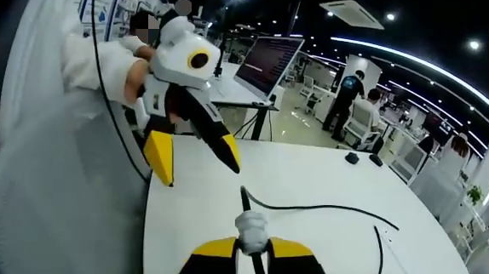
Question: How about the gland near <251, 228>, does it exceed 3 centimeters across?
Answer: no

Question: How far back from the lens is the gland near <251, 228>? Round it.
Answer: Around 5 inches.

